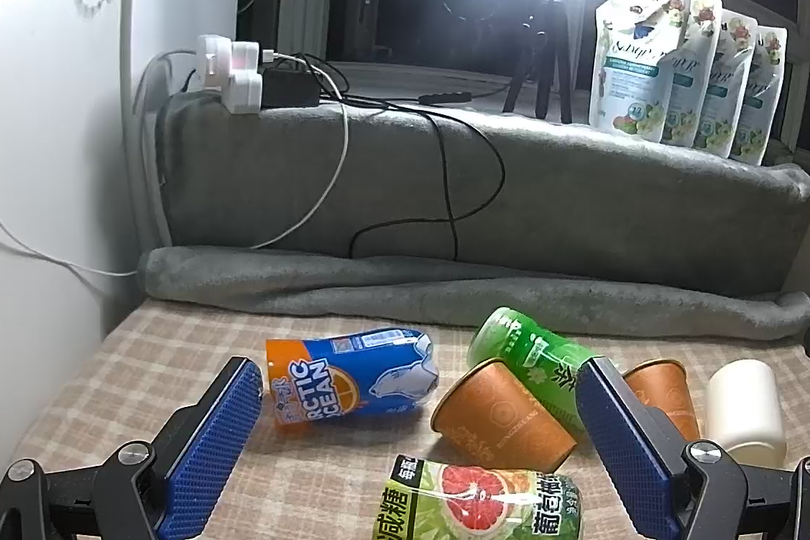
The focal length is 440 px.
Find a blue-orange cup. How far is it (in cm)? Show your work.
Pixel: (349, 385)
Edge pixels: (348, 335), (356, 414)
Apparent size = sqrt((356 - 348)^2 + (414 - 335)^2) = 79 px
Real size: about 5.7 cm
Depth = focal length * real size / apparent size = 440 * 5.7 / 79 = 31.7 cm
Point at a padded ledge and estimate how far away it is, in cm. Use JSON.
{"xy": [486, 188], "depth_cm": 43.3}
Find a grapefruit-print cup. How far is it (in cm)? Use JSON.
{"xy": [478, 536], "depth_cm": 16.3}
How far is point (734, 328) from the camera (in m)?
0.42
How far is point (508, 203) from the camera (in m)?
0.44
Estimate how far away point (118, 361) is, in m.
0.33
